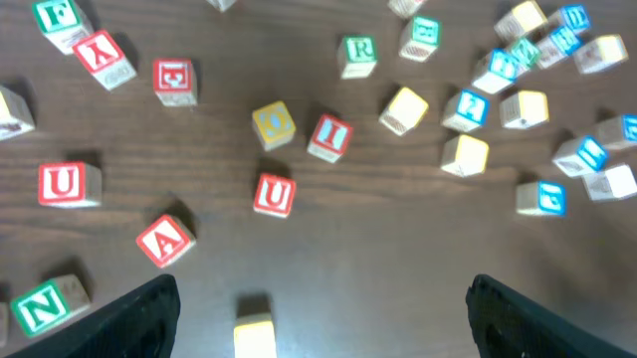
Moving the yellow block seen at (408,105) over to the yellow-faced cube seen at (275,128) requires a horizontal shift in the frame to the left.
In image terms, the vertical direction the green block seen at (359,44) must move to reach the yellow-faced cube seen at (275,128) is down.
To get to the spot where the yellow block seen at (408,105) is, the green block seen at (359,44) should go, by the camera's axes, 5cm to the right, 6cm down and 0cm back.
